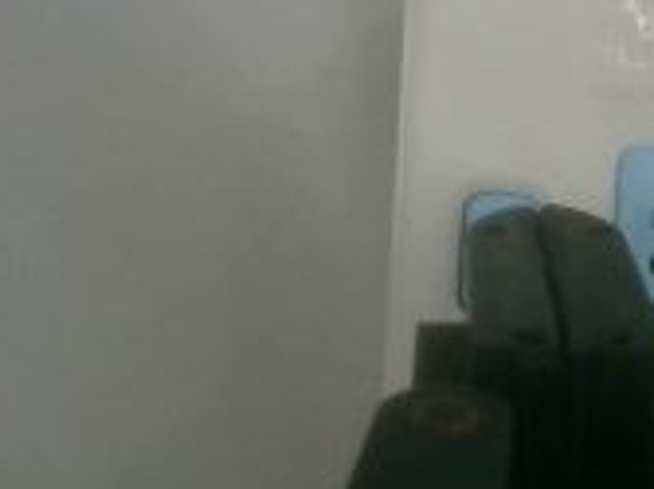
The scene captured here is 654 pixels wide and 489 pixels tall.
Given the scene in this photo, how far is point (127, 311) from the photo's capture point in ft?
0.52

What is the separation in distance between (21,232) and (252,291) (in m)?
0.04

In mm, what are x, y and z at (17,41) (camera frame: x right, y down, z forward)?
(-54, -36, 160)

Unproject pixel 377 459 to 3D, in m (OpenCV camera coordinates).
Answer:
(0.004, 0.016, 0.066)

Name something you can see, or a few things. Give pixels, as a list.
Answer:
- small blue switch (491, 205)

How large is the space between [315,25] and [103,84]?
0.128 feet

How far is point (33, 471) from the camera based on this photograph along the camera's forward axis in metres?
0.16

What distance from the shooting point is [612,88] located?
11.6 cm

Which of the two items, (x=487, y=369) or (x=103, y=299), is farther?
(x=103, y=299)

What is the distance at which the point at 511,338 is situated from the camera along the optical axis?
75mm

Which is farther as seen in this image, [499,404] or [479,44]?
[479,44]

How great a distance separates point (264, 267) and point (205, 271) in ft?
0.03

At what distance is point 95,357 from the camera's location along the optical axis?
0.521ft

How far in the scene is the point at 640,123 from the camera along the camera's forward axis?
11.6 cm

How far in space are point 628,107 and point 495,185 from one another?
2.2cm

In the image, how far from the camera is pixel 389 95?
5.94 inches

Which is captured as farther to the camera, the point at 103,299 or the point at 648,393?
the point at 103,299

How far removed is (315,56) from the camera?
0.15 meters
